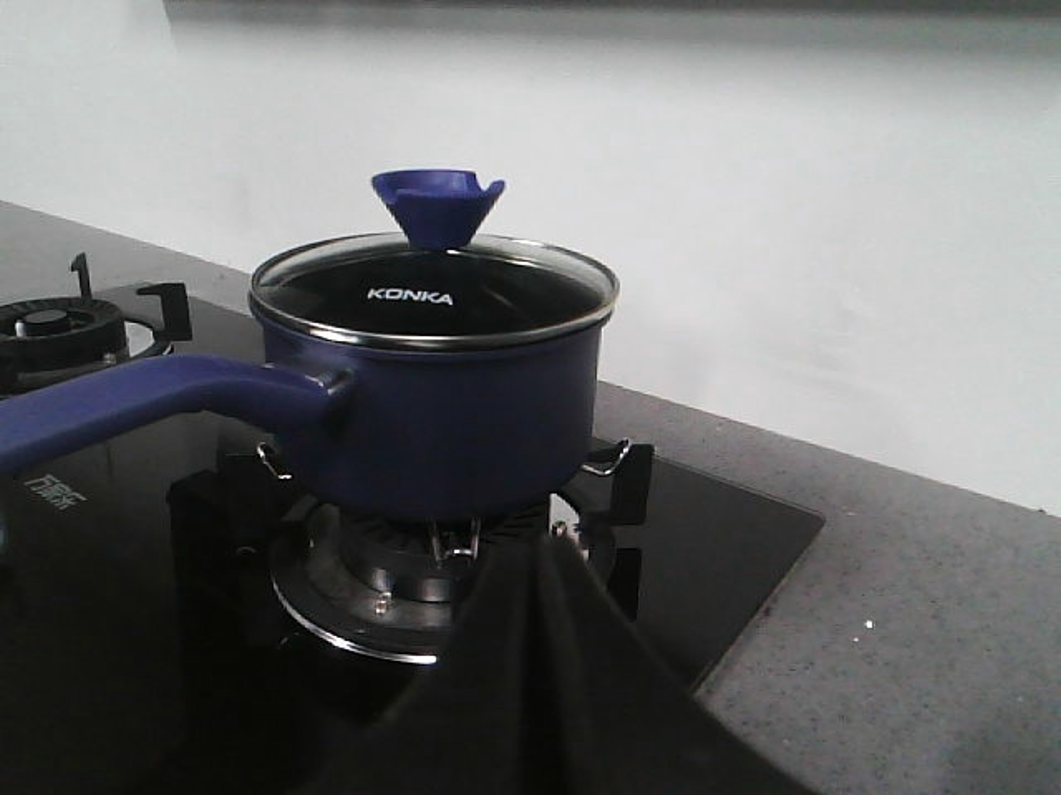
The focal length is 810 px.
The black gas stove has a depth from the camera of 37.9 cm.
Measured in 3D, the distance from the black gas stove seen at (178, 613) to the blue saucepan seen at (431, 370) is 18.0 cm.
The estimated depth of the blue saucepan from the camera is 31.3 cm.
